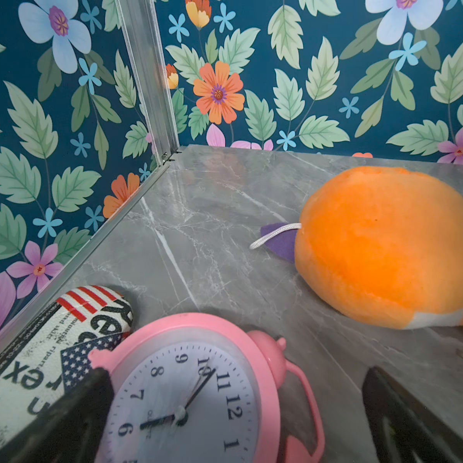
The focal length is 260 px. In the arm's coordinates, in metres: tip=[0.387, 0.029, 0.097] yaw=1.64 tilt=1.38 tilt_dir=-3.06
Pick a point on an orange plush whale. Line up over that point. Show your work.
Orange plush whale: at (399, 254)
Spot straight below the gripper: (245, 435)
Error right in the picture ~ 0.089 m
Error up in the picture ~ 0.064 m
Picture right, in the arm's axes = (cos(yaw), sin(yaw)) = (cos(1.64), sin(1.64)) = (-0.069, 0.998)
Picture up, in the arm's axes = (-sin(yaw), cos(yaw)) = (-0.998, -0.069)
Move = error right * picture right + error up * picture up = 0.089 * (-0.069, 0.998) + 0.064 * (-0.998, -0.069) = (-0.070, 0.084) m
Goal = tip + move = (0.387, 0.029) + (-0.070, 0.084) = (0.317, 0.113) m
Length of the move = sqrt((-0.070)**2 + 0.084**2) = 0.109 m
Lined up before moving (within 0.02 m)? 0.109 >= 0.02, so no
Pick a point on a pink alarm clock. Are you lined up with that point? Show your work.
Pink alarm clock: at (196, 373)
Spot straight below the gripper: (245, 435)
Error right in the picture ~ -0.029 m
Error up in the picture ~ 0.029 m
Picture right, in the arm's axes = (cos(yaw), sin(yaw)) = (cos(1.64), sin(1.64)) = (-0.069, 0.998)
Picture up, in the arm's axes = (-sin(yaw), cos(yaw)) = (-0.998, -0.069)
Move = error right * picture right + error up * picture up = -0.029 * (-0.069, 0.998) + 0.029 * (-0.998, -0.069) = (-0.027, -0.031) m
Goal = tip + move = (0.387, 0.029) + (-0.027, -0.031) = (0.360, -0.002) m
Length of the move = sqrt((-0.027)**2 + (-0.031)**2) = 0.041 m
Lined up (within 0.02 m)? 0.041 >= 0.02, so no
